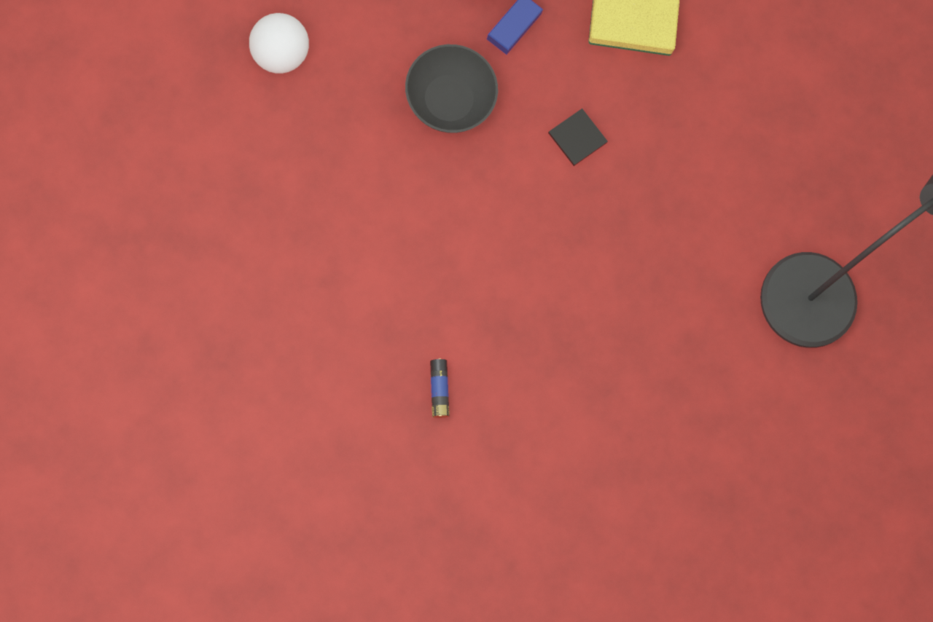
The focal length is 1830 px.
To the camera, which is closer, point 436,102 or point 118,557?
point 118,557

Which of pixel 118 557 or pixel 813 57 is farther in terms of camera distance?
pixel 813 57

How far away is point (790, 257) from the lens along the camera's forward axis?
2309 mm

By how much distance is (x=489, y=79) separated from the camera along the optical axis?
2.312 meters

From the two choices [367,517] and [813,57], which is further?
[813,57]

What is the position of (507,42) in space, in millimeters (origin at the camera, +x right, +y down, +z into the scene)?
(53, -343, 2336)

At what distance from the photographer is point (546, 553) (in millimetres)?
2212

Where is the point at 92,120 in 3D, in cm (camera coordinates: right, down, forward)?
(-46.7, -23.8, 228.2)

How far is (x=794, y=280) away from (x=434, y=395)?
481 millimetres

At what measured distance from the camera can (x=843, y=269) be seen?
2177 mm

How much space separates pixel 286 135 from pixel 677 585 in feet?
2.430

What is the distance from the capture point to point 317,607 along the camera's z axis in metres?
2.173

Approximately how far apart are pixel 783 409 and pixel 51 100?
99.3 cm

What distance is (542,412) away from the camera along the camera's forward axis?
225.1cm

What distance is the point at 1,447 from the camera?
218.0cm

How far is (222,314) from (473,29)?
0.493 metres

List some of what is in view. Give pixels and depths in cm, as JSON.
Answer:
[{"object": "sponge", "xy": [635, 25], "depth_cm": 235.2}, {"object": "ball", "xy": [278, 43], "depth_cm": 225.2}]

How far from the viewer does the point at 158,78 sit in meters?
2.303
